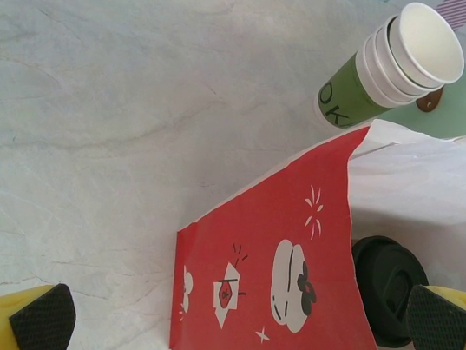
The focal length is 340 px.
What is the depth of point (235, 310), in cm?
19.9
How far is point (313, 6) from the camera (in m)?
0.508
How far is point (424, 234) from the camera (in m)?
0.309
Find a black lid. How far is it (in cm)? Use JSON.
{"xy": [388, 270], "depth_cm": 27.0}
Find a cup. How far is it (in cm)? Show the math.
Position in the image: (425, 46)
Edges: (405, 6), (443, 83)
Apparent span = sqrt((443 - 405)**2 + (83 - 6)**2) = 86 px
Actual span ~ 8.3 cm
Depth = focal length * actual span / apparent span = 340 * 8.3 / 86 = 32.8 cm
